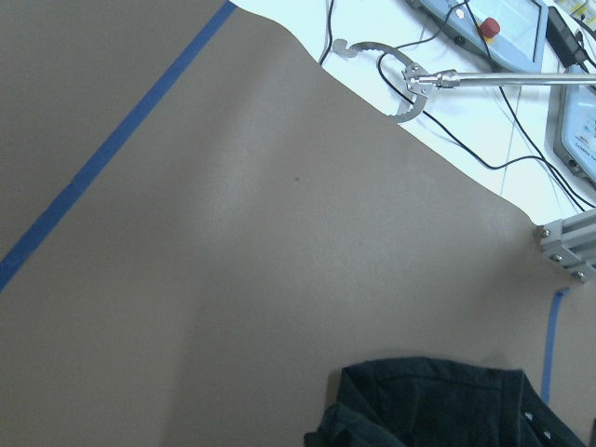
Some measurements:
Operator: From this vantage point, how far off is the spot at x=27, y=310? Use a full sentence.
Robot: The spot at x=27, y=310 appears at a camera distance of 23.4 centimetres.
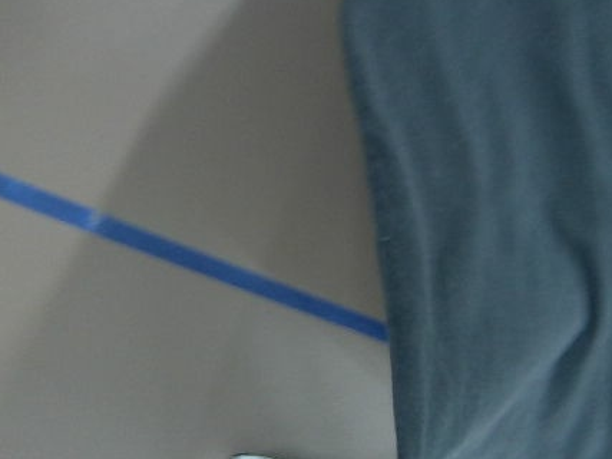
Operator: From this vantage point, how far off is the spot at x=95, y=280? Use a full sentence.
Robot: The spot at x=95, y=280 appears at a camera distance of 29.4 centimetres.
